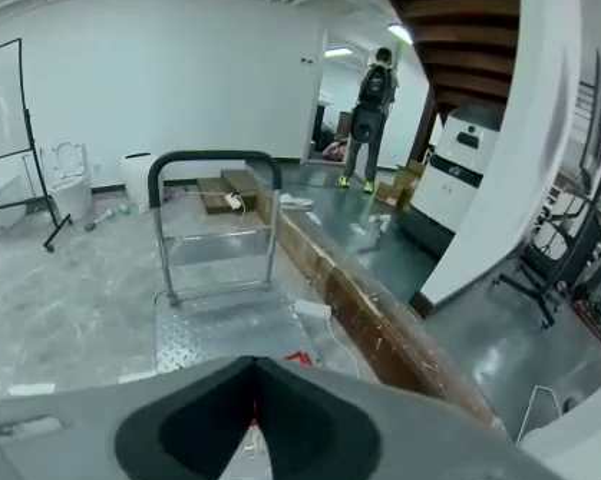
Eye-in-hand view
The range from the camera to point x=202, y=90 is 2.14 meters.
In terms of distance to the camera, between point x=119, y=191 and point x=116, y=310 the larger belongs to point x=119, y=191.
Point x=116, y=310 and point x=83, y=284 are 0.39 meters apart.
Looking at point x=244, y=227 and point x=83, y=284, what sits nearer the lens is point x=83, y=284.
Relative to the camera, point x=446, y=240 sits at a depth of 1.46 meters.
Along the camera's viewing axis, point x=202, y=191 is 2.32 meters out.
